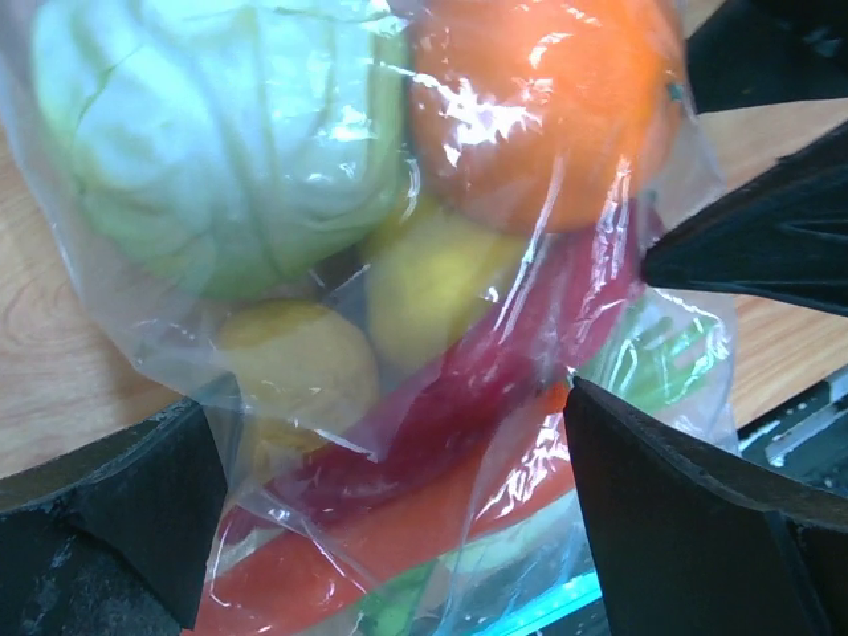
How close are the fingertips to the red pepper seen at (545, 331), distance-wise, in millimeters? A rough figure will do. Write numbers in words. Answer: thirty-nine millimetres
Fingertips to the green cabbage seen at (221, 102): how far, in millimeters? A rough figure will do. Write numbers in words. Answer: eighty millimetres
